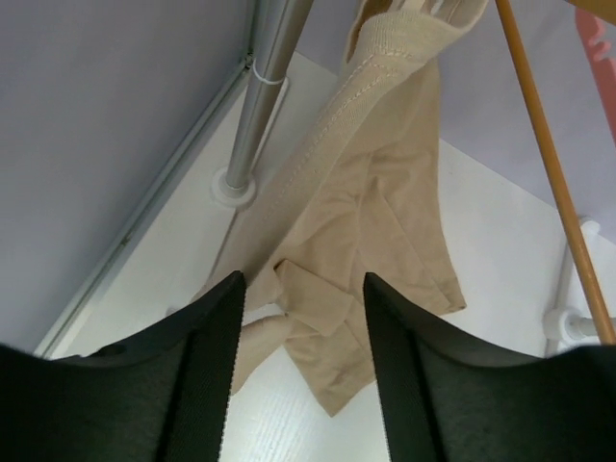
(1) So how far away from us is the spot at (109, 304) in this picture in inches?
Solution: 16.9 in
(2) Estimate depth: the spot at (97, 216). Report lengths in inches.
Solution: 16.3 in
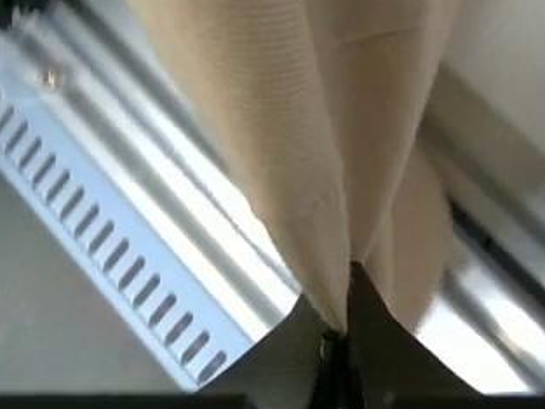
(3) So how far away from us is the spot at (105, 63) in this picture in inches?
Solution: 12.2 in
(4) Estimate depth: the spot at (124, 333). Report lengths in inches.
Solution: 12.2 in
